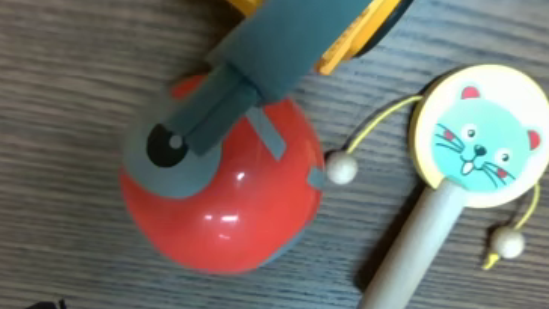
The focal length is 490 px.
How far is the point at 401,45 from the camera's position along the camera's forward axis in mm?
168

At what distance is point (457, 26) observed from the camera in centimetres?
16.6

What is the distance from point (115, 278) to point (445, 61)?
14.6 cm

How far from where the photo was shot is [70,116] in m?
0.177

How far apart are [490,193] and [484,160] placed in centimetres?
1.2

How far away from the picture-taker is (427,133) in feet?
0.539

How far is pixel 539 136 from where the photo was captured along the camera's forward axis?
0.164 metres

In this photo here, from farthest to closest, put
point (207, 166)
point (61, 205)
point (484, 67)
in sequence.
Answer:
point (61, 205) > point (484, 67) > point (207, 166)

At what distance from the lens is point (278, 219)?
5.01 inches

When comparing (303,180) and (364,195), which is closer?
(303,180)

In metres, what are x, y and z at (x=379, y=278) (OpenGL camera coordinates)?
(0.038, -0.044, -0.172)

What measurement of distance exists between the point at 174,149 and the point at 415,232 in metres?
0.092

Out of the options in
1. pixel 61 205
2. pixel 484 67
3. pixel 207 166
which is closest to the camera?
pixel 207 166

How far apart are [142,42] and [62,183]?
0.193ft

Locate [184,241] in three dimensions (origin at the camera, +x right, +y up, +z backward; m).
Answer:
(-0.023, -0.022, -0.127)

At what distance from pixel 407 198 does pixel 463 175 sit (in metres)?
0.023

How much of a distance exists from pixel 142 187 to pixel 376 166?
87mm

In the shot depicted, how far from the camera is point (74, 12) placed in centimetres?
16.9

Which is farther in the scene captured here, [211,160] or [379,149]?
[379,149]

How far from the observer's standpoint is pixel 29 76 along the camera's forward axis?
0.174 m

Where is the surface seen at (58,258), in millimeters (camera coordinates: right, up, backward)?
(-80, -39, -188)

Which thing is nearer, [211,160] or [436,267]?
[211,160]

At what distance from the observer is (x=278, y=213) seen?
127mm
